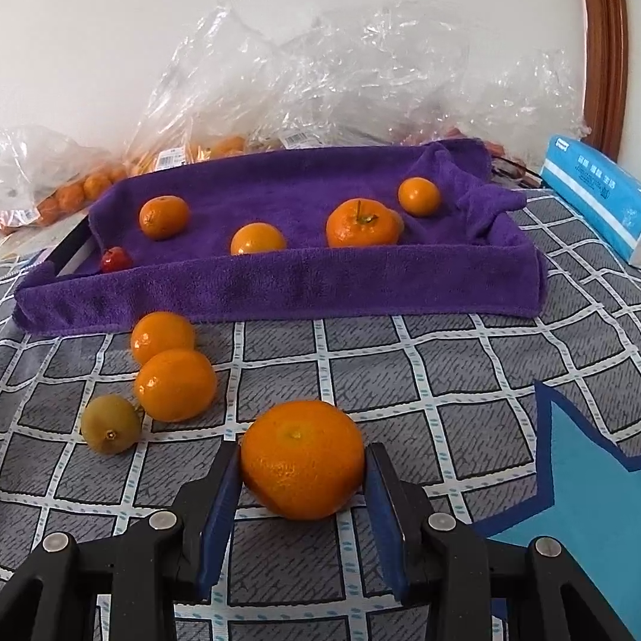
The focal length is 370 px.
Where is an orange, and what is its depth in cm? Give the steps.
Pixel: (303, 451)
Edges: (240, 460), (364, 460)
Apparent size = 364 - 240 = 124 px
Actual size ≈ 3.7 cm
Depth = focal length × actual size / apparent size = 370 × 3.7 / 124 = 11.0 cm
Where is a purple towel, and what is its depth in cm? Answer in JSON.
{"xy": [472, 259], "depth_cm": 16.6}
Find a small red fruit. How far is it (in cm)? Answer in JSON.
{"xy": [116, 259], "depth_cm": 22.8}
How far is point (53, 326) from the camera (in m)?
0.198
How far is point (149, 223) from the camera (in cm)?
25.3
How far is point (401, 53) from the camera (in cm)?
24.0
